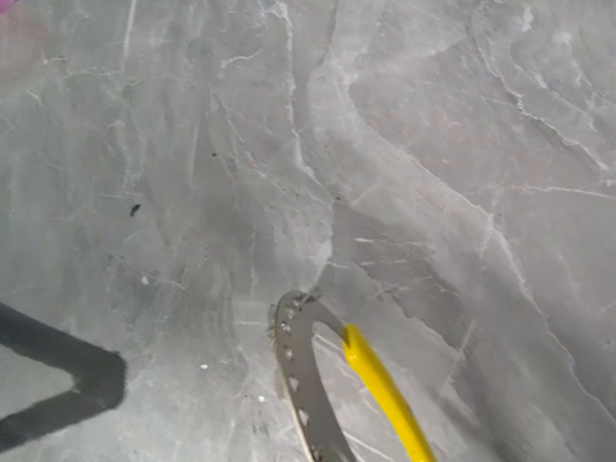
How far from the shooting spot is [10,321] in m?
0.161

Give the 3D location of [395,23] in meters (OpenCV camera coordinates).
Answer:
(0.071, -0.150, 0.372)

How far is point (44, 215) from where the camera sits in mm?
348

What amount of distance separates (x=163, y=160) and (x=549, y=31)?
0.969ft

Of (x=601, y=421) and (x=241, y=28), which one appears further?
(x=241, y=28)

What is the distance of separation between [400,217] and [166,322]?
15.6cm

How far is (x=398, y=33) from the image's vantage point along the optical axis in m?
0.367

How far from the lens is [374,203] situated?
0.991ft

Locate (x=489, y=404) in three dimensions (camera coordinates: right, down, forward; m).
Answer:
(0.098, 0.087, 0.232)

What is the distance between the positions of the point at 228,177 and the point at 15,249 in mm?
148

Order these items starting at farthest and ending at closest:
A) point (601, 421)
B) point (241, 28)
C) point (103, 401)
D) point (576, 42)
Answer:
point (241, 28) → point (576, 42) → point (601, 421) → point (103, 401)

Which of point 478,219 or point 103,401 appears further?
point 478,219

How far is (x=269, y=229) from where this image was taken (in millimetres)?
308

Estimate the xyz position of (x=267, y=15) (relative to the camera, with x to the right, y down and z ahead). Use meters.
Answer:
(-0.028, -0.162, 0.402)

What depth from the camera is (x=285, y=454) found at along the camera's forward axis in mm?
242

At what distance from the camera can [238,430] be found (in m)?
0.253

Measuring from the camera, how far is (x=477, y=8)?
0.365 metres

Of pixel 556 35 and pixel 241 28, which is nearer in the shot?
pixel 556 35

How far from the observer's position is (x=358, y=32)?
0.375 m

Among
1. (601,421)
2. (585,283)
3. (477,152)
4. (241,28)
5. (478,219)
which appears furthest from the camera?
(241,28)

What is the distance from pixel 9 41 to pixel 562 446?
504 mm
